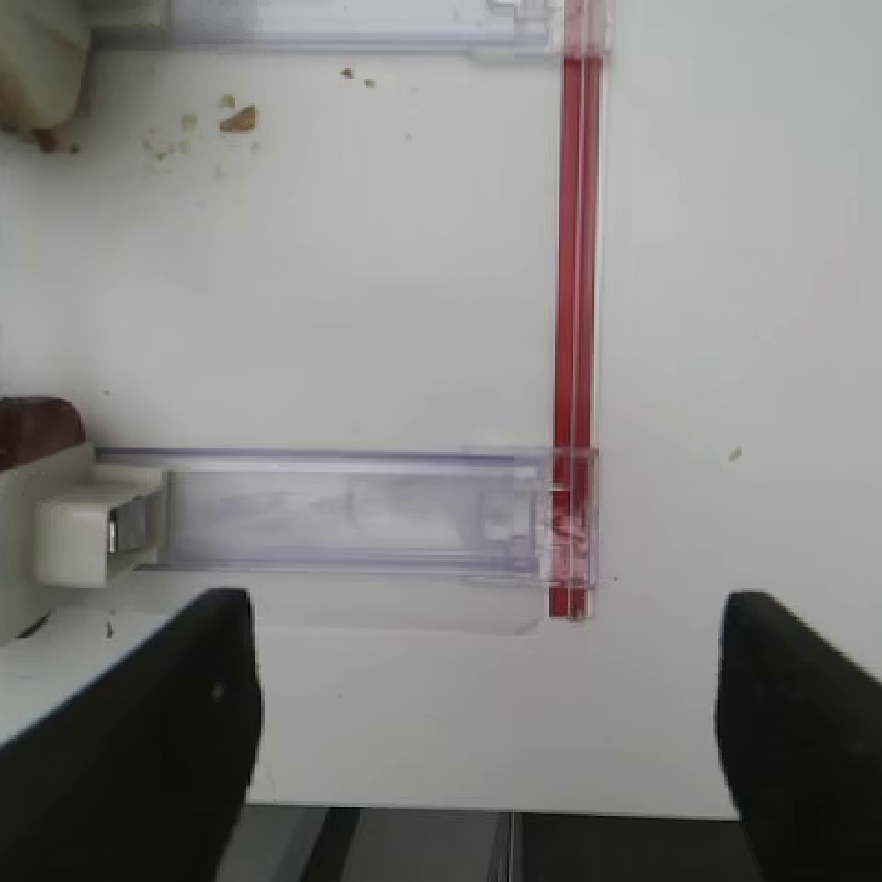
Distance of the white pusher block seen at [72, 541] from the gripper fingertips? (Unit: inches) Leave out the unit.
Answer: 5.1
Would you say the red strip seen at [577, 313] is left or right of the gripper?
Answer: right
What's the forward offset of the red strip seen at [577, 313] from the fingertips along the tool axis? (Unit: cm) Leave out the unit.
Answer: 13.6
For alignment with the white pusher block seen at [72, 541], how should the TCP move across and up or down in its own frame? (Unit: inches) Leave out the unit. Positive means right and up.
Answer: (-3.7, -1.1)
